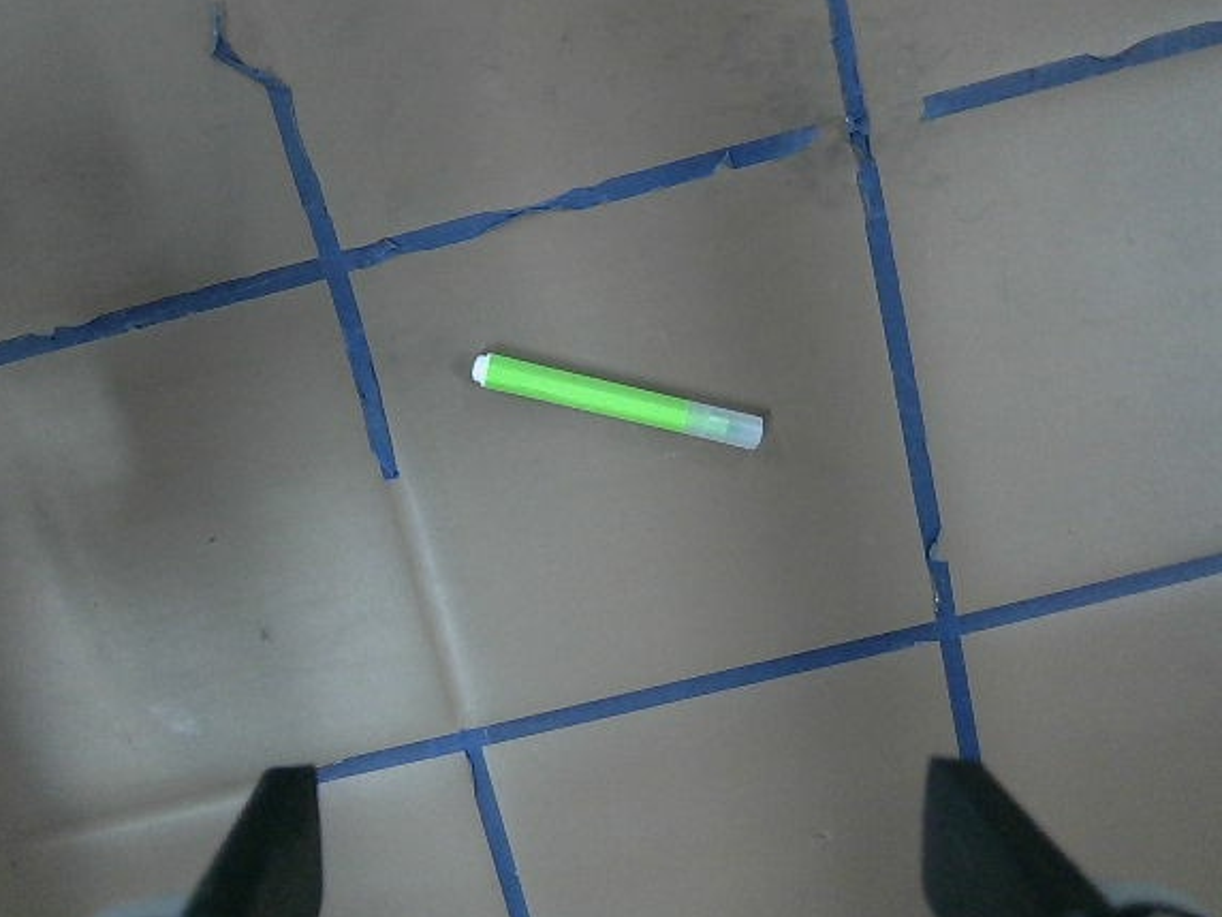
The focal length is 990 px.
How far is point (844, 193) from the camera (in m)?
0.435
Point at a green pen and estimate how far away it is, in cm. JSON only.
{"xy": [503, 372], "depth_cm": 44.1}
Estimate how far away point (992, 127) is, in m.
0.429
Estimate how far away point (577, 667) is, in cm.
48.1
